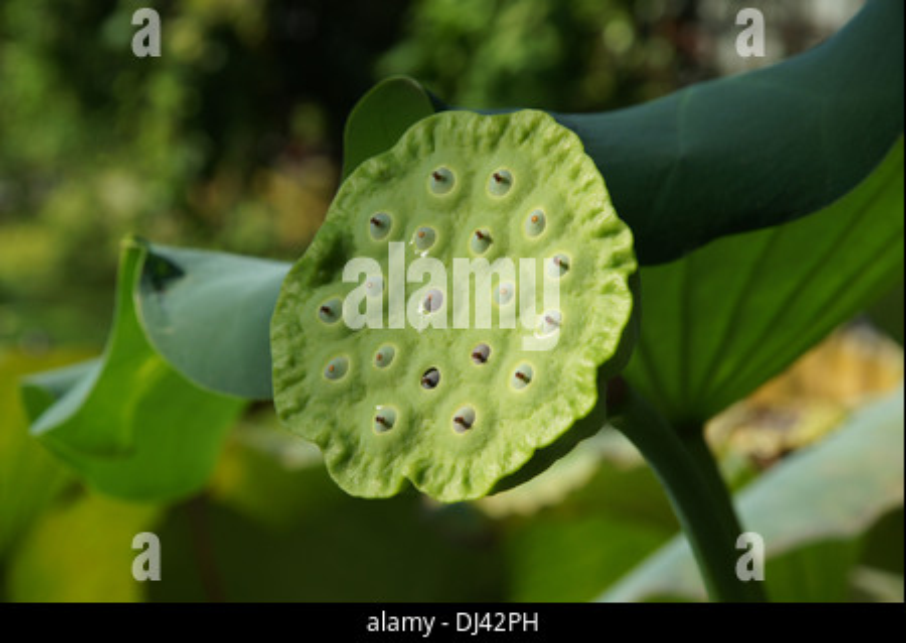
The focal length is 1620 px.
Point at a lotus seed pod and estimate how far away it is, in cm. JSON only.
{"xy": [433, 333], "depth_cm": 38.8}
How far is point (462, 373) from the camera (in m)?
0.382
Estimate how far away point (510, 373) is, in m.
0.374
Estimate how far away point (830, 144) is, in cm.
48.1
